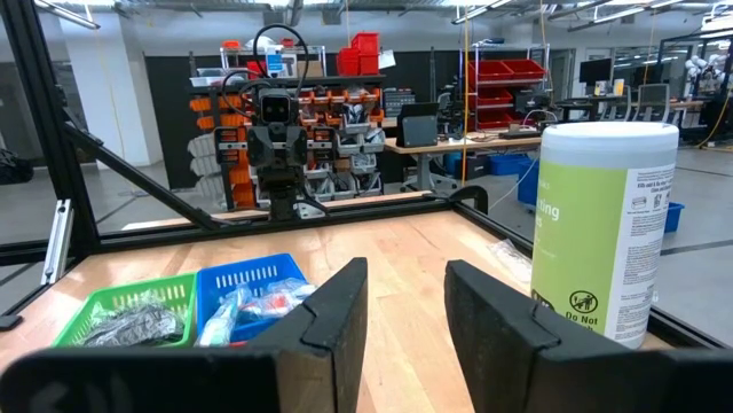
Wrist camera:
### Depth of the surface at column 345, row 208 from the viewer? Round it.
Depth: 79 cm.

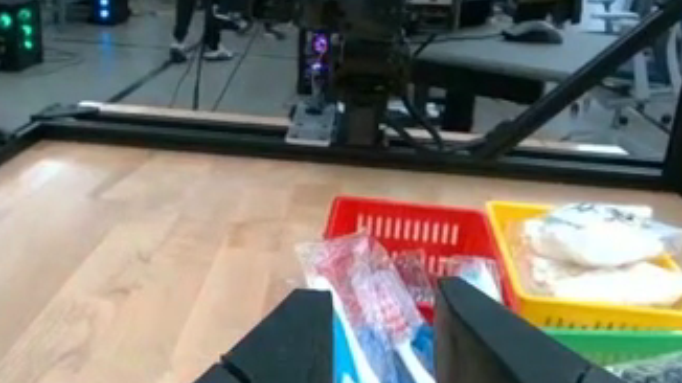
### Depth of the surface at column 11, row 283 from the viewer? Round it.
Depth: 47 cm.

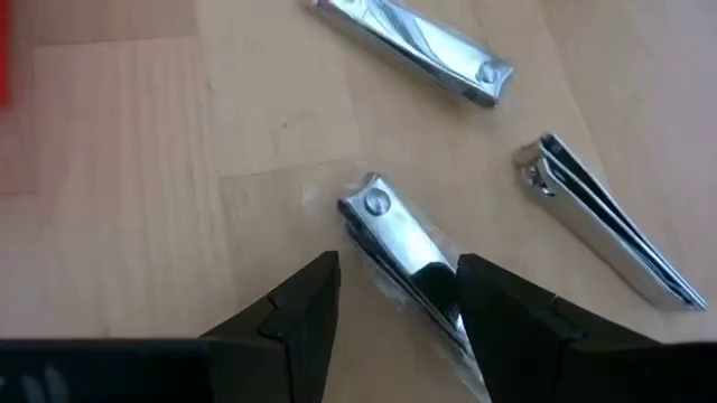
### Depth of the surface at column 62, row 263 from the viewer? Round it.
Depth: 10 cm.

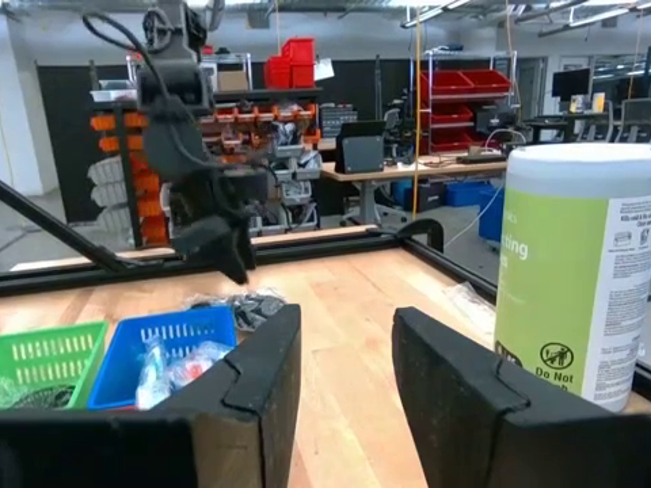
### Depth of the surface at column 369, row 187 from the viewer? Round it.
Depth: 278 cm.

